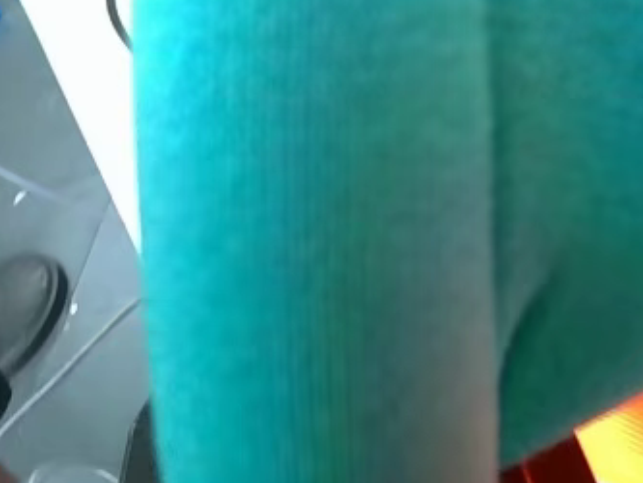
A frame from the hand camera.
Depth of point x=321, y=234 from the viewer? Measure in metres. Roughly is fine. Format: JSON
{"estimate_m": 0.05}
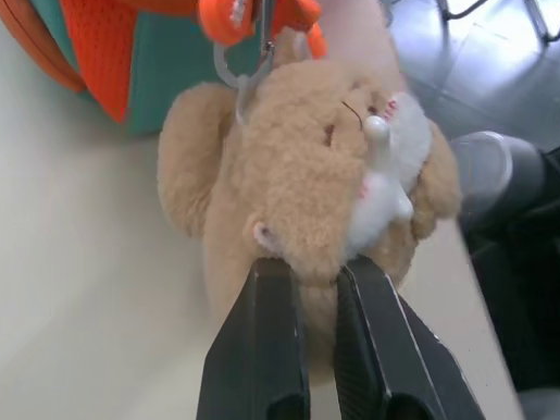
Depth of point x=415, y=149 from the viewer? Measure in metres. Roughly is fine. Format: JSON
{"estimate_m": 0.11}
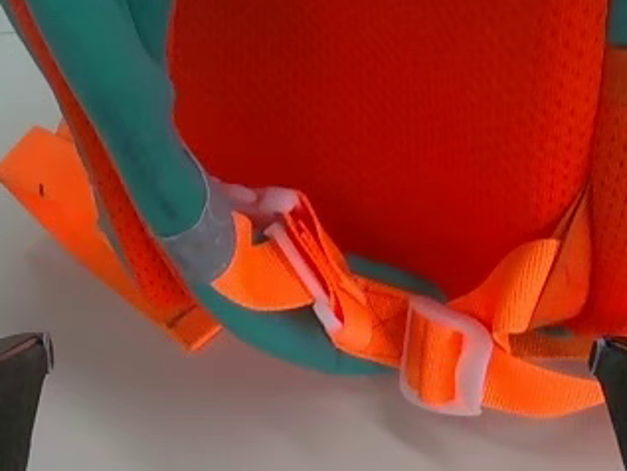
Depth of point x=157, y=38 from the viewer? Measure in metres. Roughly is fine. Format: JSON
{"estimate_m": 0.14}
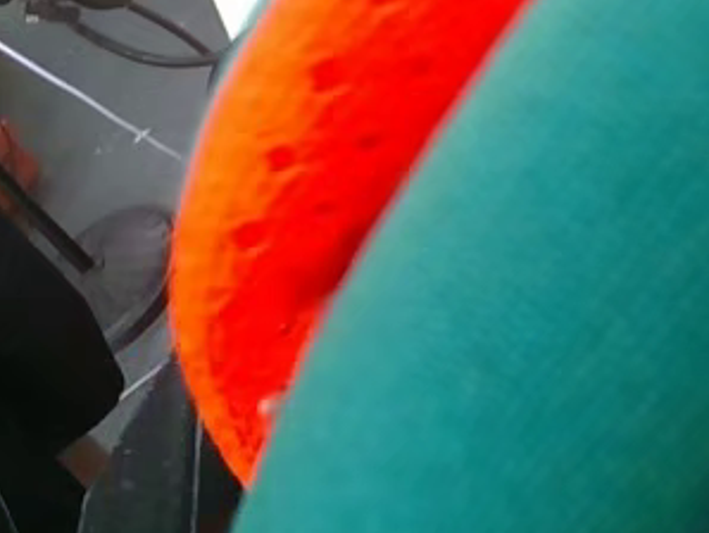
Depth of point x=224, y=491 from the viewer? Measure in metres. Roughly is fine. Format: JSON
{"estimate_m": 0.07}
